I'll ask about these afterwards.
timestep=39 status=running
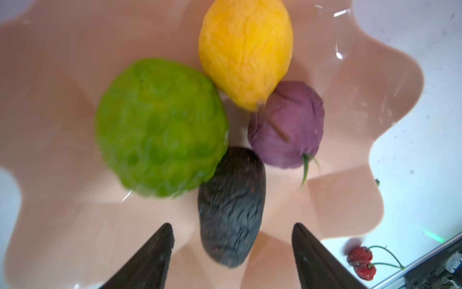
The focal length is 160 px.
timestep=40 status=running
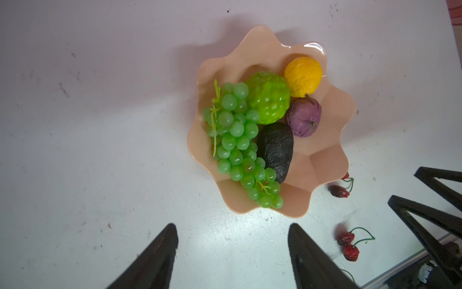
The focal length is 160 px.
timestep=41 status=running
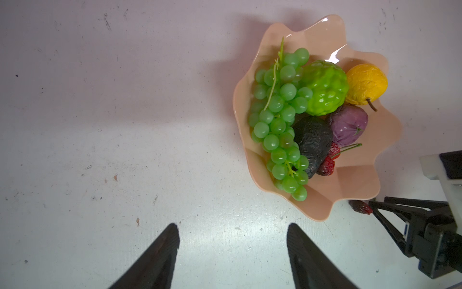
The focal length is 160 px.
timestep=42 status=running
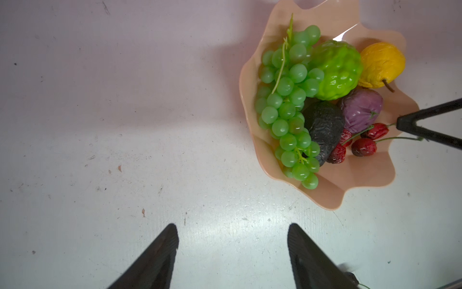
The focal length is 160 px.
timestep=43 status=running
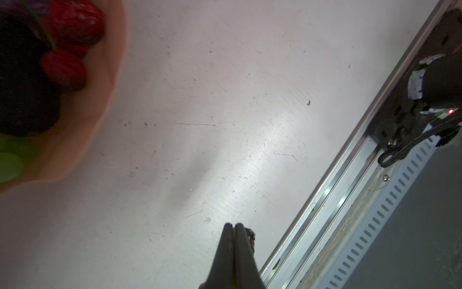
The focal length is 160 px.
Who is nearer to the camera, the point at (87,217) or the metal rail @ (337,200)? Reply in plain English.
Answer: For the point at (87,217) versus the metal rail @ (337,200), closer to the camera is the point at (87,217).
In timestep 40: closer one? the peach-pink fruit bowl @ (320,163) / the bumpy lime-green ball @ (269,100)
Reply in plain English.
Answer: Weighing the peach-pink fruit bowl @ (320,163) against the bumpy lime-green ball @ (269,100) for camera distance, the nearer is the bumpy lime-green ball.
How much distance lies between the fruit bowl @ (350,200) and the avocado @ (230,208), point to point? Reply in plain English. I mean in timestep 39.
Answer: distance from the fruit bowl @ (350,200) to the avocado @ (230,208) is roughly 10.1 cm
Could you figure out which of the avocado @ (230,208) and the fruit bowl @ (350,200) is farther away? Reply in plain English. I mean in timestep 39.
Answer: Measured from the camera, the farther of the avocado @ (230,208) and the fruit bowl @ (350,200) is the fruit bowl.
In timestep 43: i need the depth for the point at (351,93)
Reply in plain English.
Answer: Looking through the camera, the point at (351,93) is about 21.6 cm away.
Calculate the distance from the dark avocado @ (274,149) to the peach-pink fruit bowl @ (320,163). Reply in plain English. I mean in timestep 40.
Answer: The real-world distance between the dark avocado @ (274,149) and the peach-pink fruit bowl @ (320,163) is approximately 9.1 cm.
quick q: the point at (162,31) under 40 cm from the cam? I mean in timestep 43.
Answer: yes
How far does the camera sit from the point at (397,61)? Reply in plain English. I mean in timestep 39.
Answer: The distance from the camera to the point at (397,61) is 9.6 cm.
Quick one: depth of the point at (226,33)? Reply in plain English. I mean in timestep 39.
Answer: The picture puts the point at (226,33) at a depth of 7.2 cm.
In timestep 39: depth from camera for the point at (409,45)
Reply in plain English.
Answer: Seen from the camera, the point at (409,45) lies at a depth of 16.4 cm.
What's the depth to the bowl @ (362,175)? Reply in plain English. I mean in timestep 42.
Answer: Relative to the camera, the bowl @ (362,175) sits at a depth of 22.8 cm.
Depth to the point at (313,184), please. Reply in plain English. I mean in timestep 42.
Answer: The z-distance from the camera to the point at (313,184) is 18.8 cm.
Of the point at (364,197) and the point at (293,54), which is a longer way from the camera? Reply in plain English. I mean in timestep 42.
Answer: Of the point at (364,197) and the point at (293,54), the more distant from the viewpoint is the point at (364,197).
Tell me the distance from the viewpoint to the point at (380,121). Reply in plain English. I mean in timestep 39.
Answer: Seen from the camera, the point at (380,121) lies at a depth of 11.4 cm.
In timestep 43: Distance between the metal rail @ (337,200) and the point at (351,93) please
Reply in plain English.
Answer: Measured in 3D, the distance from the metal rail @ (337,200) to the point at (351,93) is 14.0 cm.
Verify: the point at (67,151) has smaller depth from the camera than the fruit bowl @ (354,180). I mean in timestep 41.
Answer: yes
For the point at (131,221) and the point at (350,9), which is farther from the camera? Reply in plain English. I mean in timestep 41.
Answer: Of the two, the point at (131,221) and the point at (350,9), the farther is the point at (350,9).
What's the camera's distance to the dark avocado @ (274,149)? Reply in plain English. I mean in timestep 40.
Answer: The picture puts the dark avocado @ (274,149) at a depth of 23.5 cm.
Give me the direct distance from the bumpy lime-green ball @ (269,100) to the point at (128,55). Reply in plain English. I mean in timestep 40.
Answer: From the bumpy lime-green ball @ (269,100) to the point at (128,55) it is 22.6 cm.
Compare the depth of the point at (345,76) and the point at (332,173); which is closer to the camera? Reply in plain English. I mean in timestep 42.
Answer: Looking at the point at (345,76) and the point at (332,173), what sits nearer the lens is the point at (345,76).
